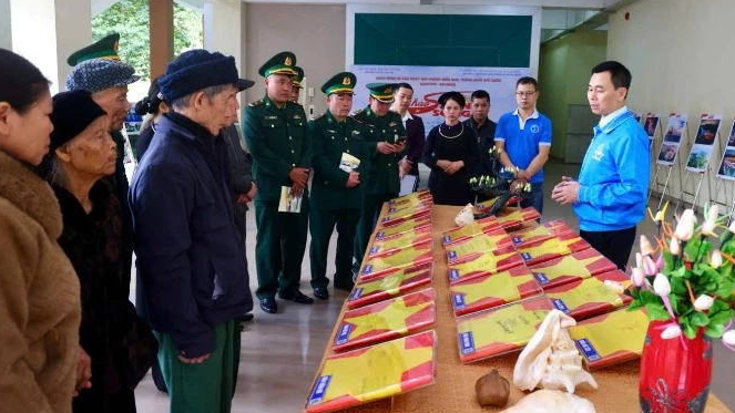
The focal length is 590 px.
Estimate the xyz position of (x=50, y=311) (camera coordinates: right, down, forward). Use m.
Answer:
(-0.55, 0.18, 1.00)

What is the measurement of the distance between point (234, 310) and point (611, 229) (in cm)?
151

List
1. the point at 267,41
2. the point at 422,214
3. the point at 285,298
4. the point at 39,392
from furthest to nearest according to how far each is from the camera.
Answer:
the point at 267,41
the point at 285,298
the point at 422,214
the point at 39,392

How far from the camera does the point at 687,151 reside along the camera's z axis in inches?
318

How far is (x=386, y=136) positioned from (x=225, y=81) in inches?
103

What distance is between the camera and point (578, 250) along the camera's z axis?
2103mm

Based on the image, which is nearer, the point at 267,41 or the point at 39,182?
the point at 39,182

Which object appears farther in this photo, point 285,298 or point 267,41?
point 267,41

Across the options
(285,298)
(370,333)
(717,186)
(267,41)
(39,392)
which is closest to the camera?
(39,392)

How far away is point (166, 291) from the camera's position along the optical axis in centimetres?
150

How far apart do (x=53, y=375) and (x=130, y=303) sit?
21.7 inches

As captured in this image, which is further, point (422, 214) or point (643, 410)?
point (422, 214)

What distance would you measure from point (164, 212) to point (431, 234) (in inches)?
51.0

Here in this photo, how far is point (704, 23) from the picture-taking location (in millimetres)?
7636

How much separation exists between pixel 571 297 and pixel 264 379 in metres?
1.59

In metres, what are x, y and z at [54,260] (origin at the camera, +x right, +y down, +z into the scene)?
(-0.54, 0.09, 1.00)

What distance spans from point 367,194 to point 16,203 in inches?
132

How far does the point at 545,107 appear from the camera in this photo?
1534 cm

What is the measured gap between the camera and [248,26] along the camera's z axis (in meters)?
10.2

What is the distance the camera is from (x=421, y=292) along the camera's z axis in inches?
65.5

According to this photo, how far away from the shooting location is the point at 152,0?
10.1 meters

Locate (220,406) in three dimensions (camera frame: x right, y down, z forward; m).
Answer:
(-0.45, 0.61, 1.78)

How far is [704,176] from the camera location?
7.49 metres
